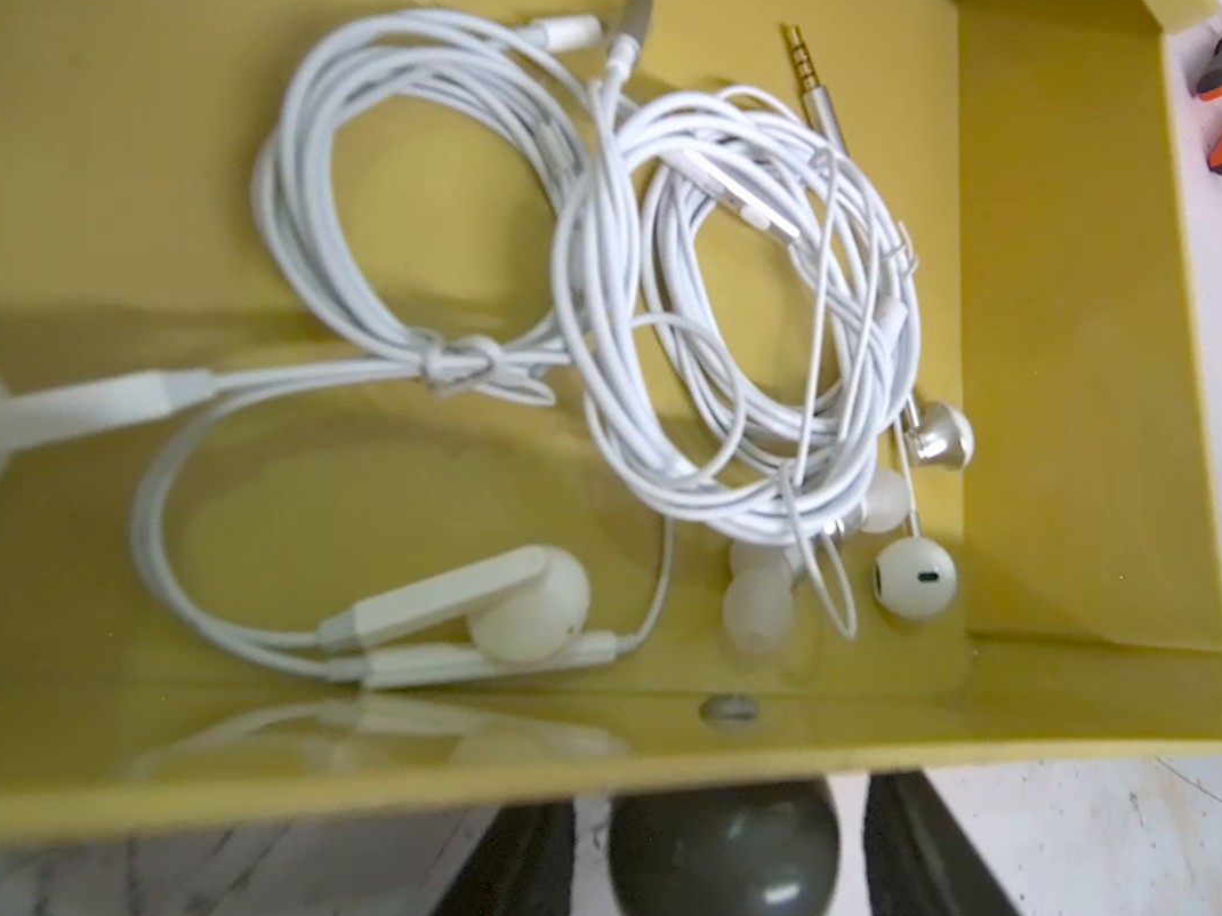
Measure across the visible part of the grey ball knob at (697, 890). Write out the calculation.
Physical size: about 2.4 cm
Edge pixels: (616, 898), (834, 878)
Apparent size = sqrt((834 - 616)^2 + (898 - 878)^2) = 219 px
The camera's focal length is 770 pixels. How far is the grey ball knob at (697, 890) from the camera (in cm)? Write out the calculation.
Depth = focal length * physical size / apparent size = 770 * 2.4 / 219 = 8.4 cm
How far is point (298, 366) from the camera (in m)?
0.09
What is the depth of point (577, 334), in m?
0.11
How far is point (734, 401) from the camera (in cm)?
13.6
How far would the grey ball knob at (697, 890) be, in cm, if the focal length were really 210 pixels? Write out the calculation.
Depth = focal length * physical size / apparent size = 210 * 2.4 / 219 = 2.3 cm
